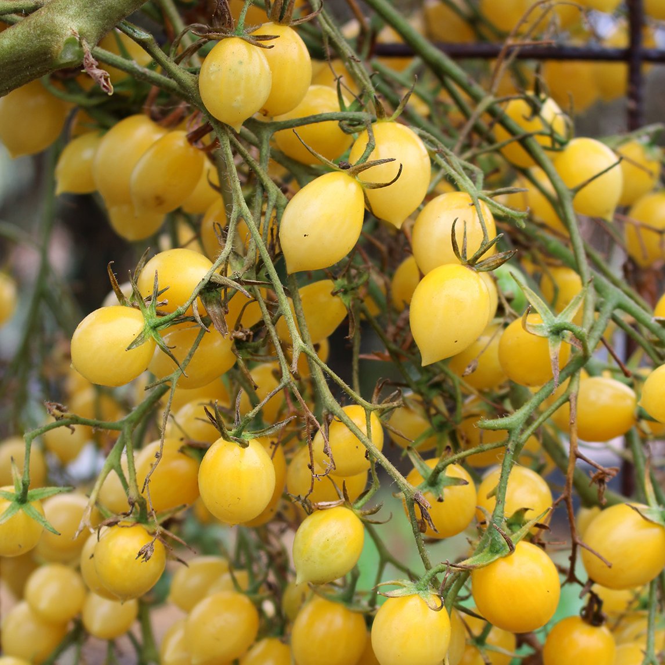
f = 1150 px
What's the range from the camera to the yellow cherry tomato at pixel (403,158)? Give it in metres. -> about 0.339 metres
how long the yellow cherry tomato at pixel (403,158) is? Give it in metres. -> about 0.031 metres
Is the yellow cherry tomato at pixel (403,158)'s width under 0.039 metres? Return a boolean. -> true
